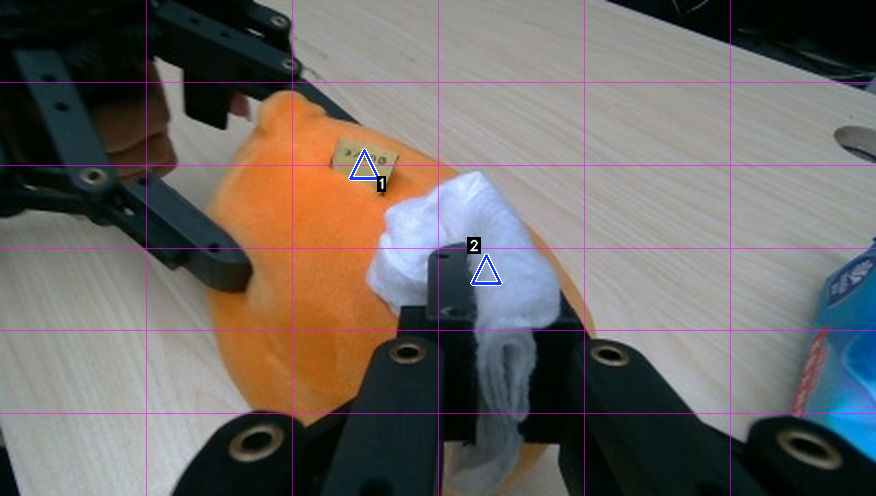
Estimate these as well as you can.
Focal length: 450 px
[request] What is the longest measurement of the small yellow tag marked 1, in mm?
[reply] 17
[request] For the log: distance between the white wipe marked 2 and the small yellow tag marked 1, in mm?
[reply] 58
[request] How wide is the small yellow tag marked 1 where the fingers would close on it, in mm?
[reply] 10
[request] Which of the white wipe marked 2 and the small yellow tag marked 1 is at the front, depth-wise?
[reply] white wipe
